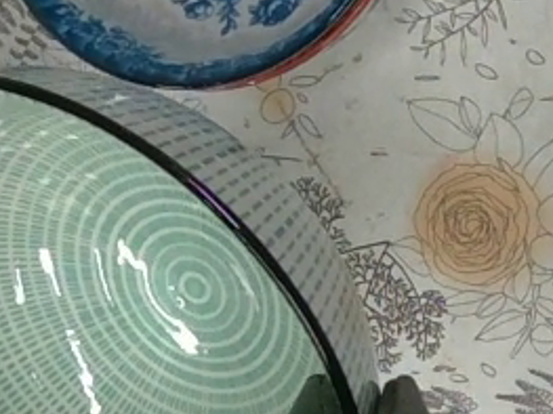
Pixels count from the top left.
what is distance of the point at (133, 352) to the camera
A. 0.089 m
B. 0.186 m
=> B. 0.186 m
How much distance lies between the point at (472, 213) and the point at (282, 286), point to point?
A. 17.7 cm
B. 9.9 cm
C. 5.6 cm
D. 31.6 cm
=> A. 17.7 cm
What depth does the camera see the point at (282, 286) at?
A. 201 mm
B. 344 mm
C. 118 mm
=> C. 118 mm
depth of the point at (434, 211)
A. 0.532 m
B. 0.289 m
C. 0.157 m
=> B. 0.289 m
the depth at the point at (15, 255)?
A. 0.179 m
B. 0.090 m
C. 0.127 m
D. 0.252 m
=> A. 0.179 m
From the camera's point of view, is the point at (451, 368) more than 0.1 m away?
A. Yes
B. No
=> A. Yes
